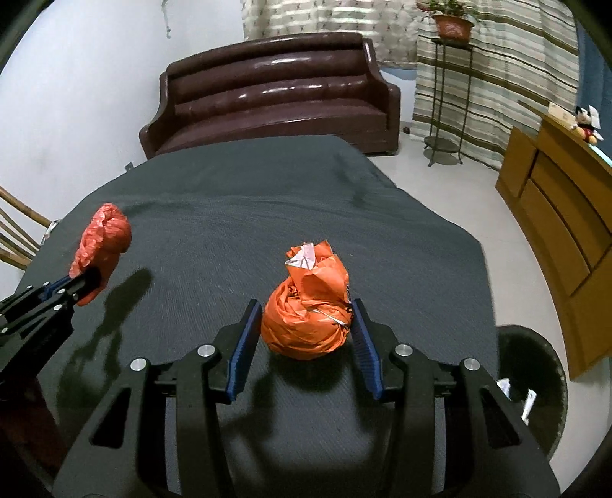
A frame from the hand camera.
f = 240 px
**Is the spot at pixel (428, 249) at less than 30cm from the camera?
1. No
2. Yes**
2

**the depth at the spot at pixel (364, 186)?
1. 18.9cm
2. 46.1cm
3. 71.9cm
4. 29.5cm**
4

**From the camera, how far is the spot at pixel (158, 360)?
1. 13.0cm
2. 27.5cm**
1

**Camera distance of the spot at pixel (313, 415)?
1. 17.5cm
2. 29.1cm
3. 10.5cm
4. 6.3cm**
3

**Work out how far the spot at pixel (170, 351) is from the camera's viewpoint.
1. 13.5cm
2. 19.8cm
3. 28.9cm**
1

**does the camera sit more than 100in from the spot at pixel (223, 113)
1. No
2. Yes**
1

